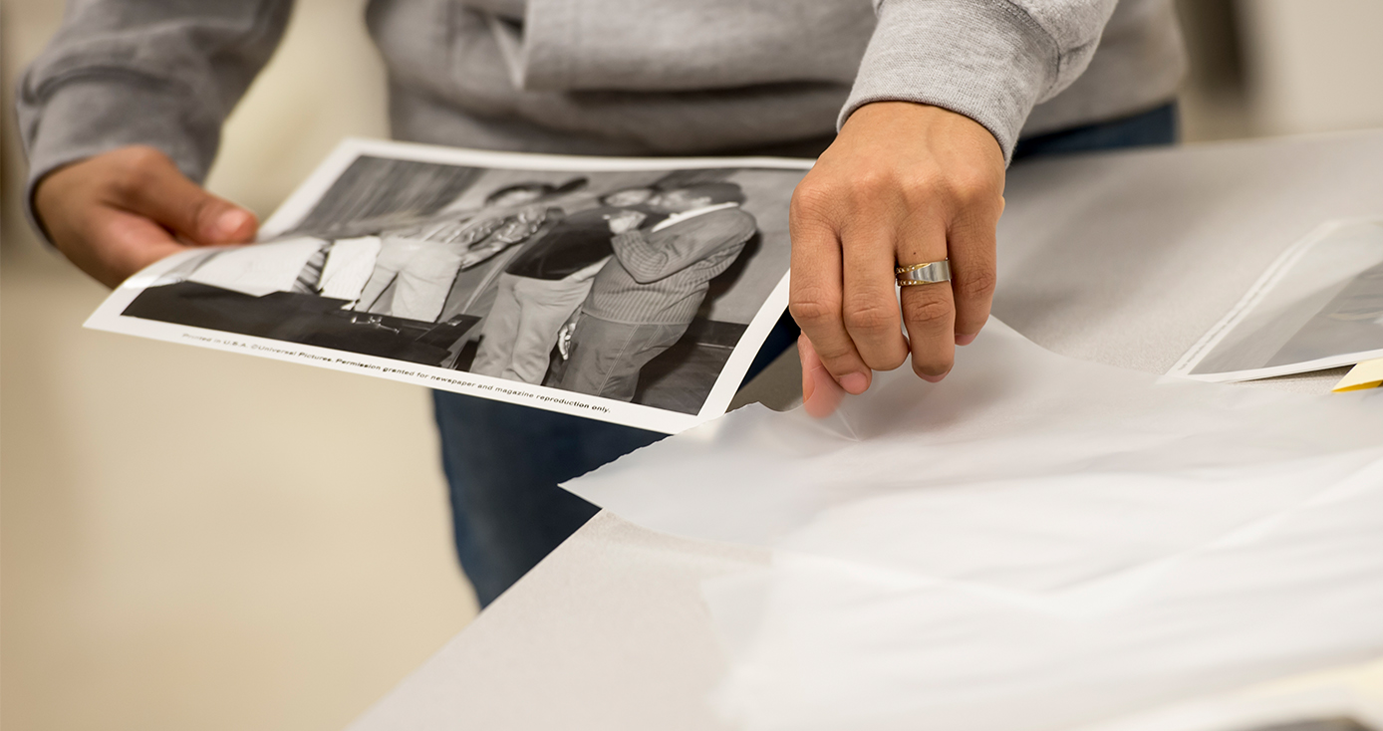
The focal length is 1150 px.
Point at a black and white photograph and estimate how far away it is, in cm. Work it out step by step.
Pixel: (503, 279)
Opposite edges: (117, 291), (786, 274)
Size in the image = √((786 - 117)² + (291 - 274)²) = 669 px
Physical size ≈ 24.0 cm
Distance = focal length · physical size / size in the image = 1150 · 24.0 / 669 = 41.3 cm
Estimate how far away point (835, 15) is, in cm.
45.5
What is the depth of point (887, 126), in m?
0.35
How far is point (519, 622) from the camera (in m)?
0.27
